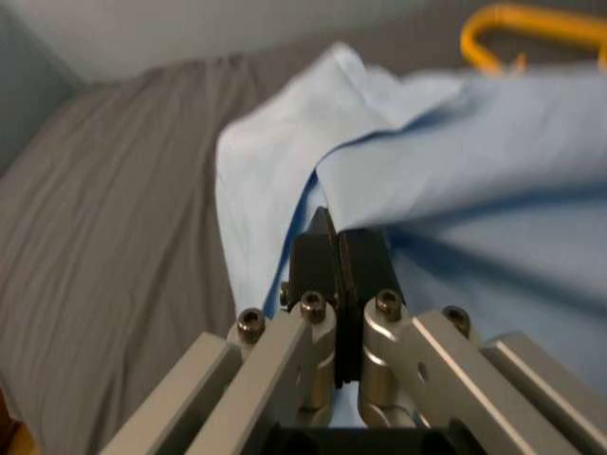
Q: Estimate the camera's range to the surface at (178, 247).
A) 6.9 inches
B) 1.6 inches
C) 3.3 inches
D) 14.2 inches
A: D
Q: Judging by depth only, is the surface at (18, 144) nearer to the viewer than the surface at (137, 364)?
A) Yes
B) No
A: B
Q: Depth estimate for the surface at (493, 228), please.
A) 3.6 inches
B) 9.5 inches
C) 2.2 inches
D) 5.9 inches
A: D
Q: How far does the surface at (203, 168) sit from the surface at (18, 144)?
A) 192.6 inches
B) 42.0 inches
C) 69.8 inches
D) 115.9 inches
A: B
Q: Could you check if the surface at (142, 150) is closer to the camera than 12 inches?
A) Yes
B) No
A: B
